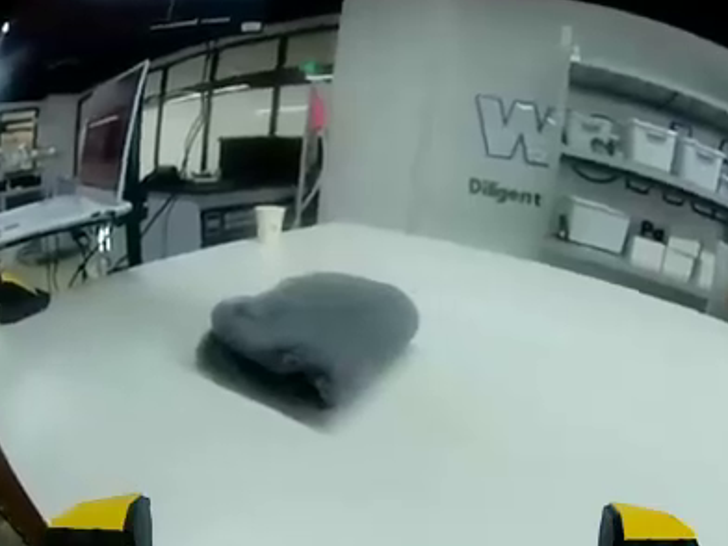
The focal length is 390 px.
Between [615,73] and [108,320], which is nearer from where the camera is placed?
[108,320]

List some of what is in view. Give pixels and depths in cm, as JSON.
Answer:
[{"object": "towel", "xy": [312, 335], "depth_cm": 33.9}]

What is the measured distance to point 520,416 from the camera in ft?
1.11

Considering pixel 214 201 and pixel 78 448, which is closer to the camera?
pixel 78 448

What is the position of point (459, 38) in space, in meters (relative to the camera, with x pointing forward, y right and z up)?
(2.494, 0.699, 1.774)

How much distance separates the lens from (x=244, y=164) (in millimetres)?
3615

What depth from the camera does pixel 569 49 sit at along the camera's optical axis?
5.690 ft

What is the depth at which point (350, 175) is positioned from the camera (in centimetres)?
300.7

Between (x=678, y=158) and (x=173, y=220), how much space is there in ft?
9.92

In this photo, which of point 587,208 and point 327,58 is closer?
point 587,208

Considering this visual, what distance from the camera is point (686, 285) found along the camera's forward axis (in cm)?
184.3

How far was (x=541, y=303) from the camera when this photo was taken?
702 millimetres

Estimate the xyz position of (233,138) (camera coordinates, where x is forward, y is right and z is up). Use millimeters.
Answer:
(3690, -1309, 1402)

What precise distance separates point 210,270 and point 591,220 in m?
2.21

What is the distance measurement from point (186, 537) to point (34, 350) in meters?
0.34

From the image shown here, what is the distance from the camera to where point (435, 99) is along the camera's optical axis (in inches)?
105.21

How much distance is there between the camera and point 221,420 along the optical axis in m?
0.29

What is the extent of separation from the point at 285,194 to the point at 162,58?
329.0 centimetres
